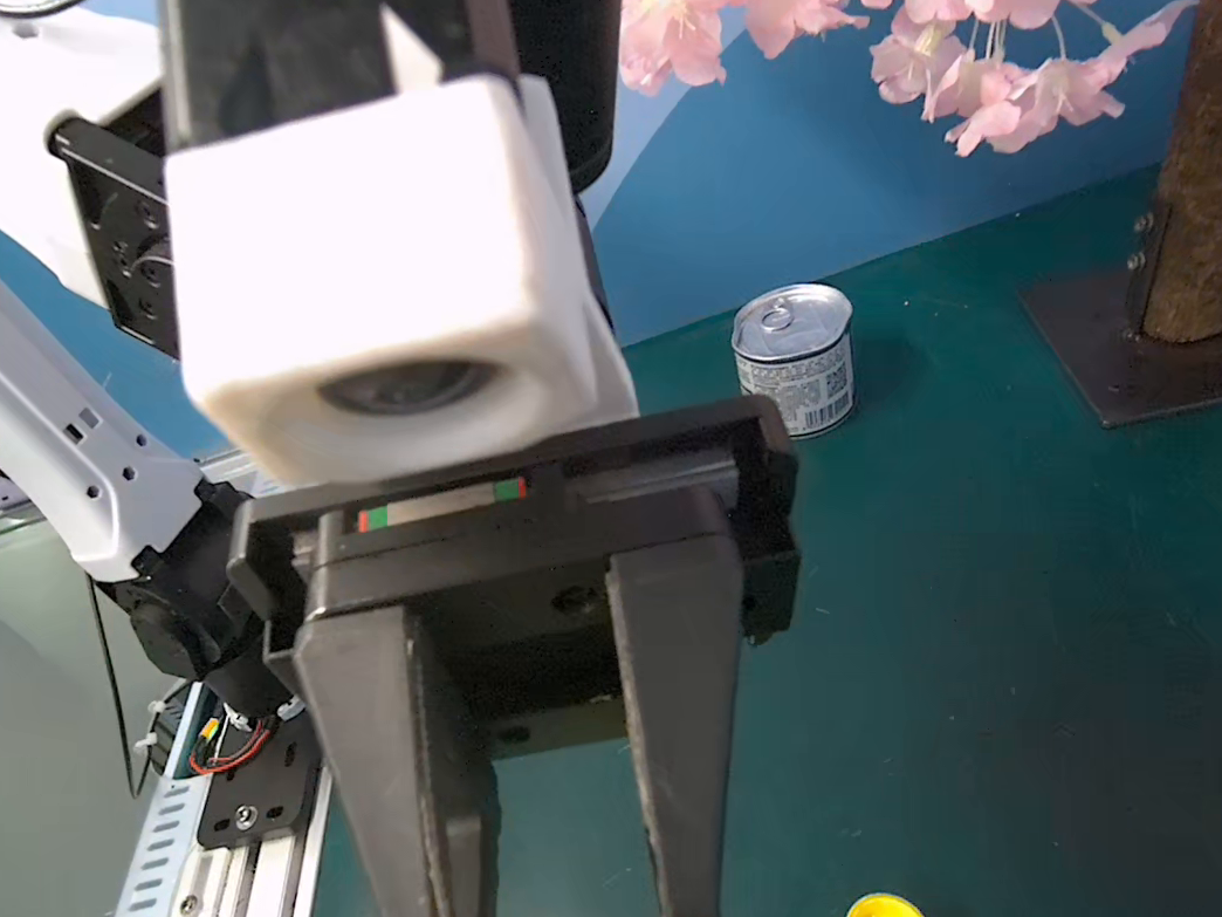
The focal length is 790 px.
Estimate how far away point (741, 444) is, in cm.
14.3
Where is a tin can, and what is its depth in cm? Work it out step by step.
Location: (789, 342)
Endpoints: (737, 362), (851, 360)
Apparent span = √((851 − 737)² + (362 − 360)²) = 114 px
True span ≈ 7.0 cm
Distance = focal length × true span / apparent span = 790 × 7.0 / 114 = 48.5 cm
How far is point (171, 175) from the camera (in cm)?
6.2
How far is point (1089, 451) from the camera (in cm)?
44.5
